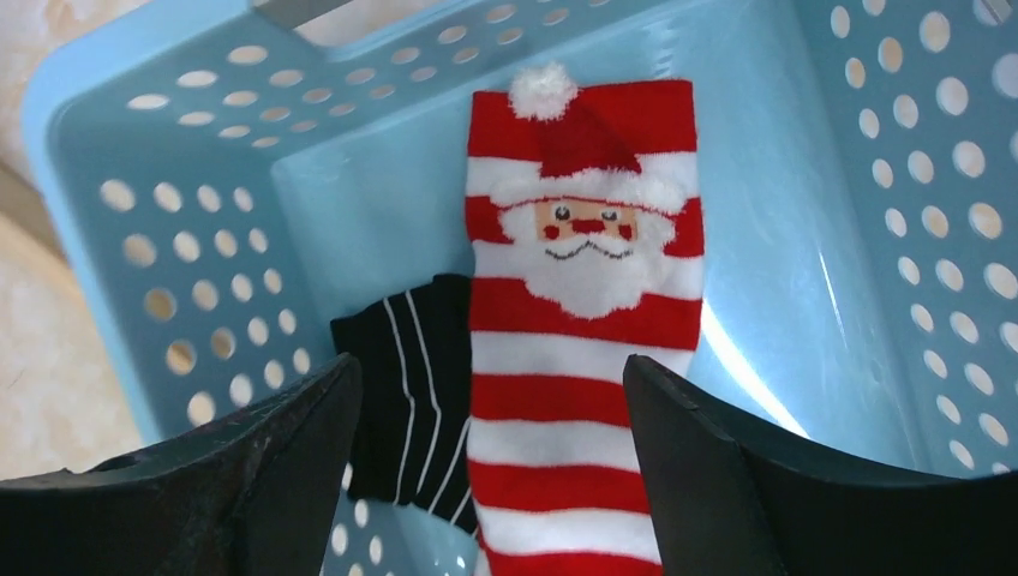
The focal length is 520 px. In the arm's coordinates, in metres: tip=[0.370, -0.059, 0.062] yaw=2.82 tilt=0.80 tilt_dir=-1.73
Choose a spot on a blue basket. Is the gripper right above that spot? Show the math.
Blue basket: at (181, 240)
Spot straight below the gripper: (512, 342)
Error right in the image ~ -0.087 m
Error up in the image ~ 0.034 m
Image right, in the arm's axes = (cos(yaw), sin(yaw)) = (cos(2.82), sin(2.82)) = (-0.949, 0.316)
Image up, in the arm's axes = (-sin(yaw), cos(yaw)) = (-0.316, -0.949)
Move = error right * image right + error up * image up = -0.087 * (-0.949, 0.316) + 0.034 * (-0.316, -0.949) = (0.072, -0.060) m
Target = tip + move = (0.370, -0.059) + (0.072, -0.060) = (0.442, -0.119) m
Distance to move = sqrt(0.072**2 + (-0.060)**2) = 0.094 m
Lined up (within 0.02 m)? 0.094 >= 0.02, so no
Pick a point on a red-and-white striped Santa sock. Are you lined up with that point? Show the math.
Red-and-white striped Santa sock: at (576, 300)
Spot straight below the gripper: (512, 342)
Error right in the image ~ 0.021 m
Error up in the image ~ 0.015 m
Image right, in the arm's axes = (cos(yaw), sin(yaw)) = (cos(2.82), sin(2.82)) = (-0.949, 0.316)
Image up, in the arm's axes = (-sin(yaw), cos(yaw)) = (-0.316, -0.949)
Move = error right * image right + error up * image up = 0.021 * (-0.949, 0.316) + 0.015 * (-0.316, -0.949) = (-0.025, -0.008) m
Target = tip + move = (0.370, -0.059) + (-0.025, -0.008) = (0.345, -0.067) m
Distance to move = sqrt((-0.025)**2 + (-0.008)**2) = 0.026 m
Lined up (within 0.02 m)? 0.026 >= 0.02, so no
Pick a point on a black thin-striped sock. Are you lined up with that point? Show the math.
Black thin-striped sock: at (408, 372)
Spot straight below the gripper: (512, 342)
Error right in the image ~ -0.041 m
Error up in the image ~ -0.014 m
Image right, in the arm's axes = (cos(yaw), sin(yaw)) = (cos(2.82), sin(2.82)) = (-0.949, 0.316)
Image up, in the arm's axes = (-sin(yaw), cos(yaw)) = (-0.316, -0.949)
Move = error right * image right + error up * image up = -0.041 * (-0.949, 0.316) + (-0.014) * (-0.316, -0.949) = (0.043, 0.000) m
Target = tip + move = (0.370, -0.059) + (0.043, 0.000) = (0.413, -0.059) m
Distance to move = sqrt(0.043**2 + 0.000**2) = 0.043 m
Lined up (within 0.02 m)? 0.043 >= 0.02, so no
